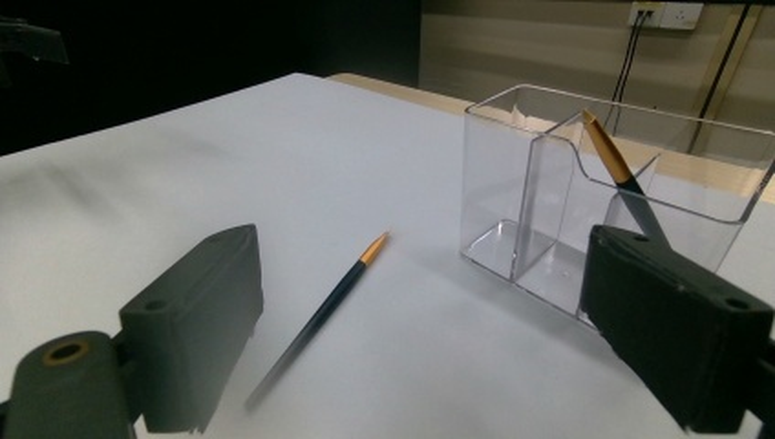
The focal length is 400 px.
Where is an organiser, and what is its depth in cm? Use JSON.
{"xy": [541, 192], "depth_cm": 19.8}
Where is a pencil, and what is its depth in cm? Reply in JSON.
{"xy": [366, 258], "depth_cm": 26.1}
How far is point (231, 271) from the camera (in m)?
0.075
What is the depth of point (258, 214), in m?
0.324
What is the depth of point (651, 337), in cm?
7.6
